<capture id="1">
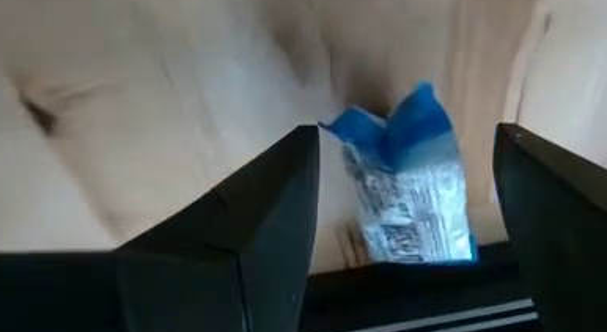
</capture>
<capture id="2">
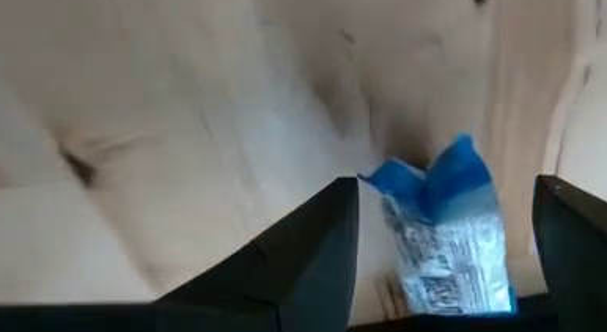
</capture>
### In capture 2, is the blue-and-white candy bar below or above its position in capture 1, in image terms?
below

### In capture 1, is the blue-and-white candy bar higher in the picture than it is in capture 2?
yes

